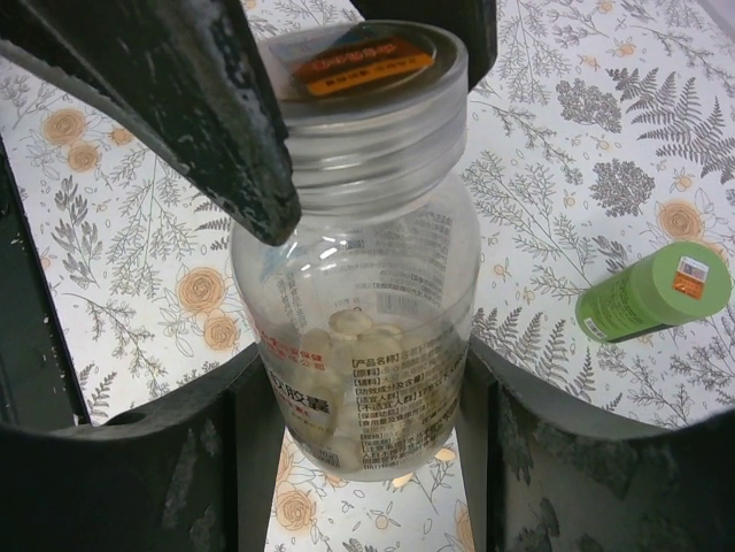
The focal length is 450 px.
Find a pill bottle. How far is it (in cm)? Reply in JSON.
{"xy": [358, 304], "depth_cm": 8.0}
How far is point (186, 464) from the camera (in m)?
0.066
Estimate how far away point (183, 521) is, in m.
0.066
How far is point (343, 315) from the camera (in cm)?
8.1
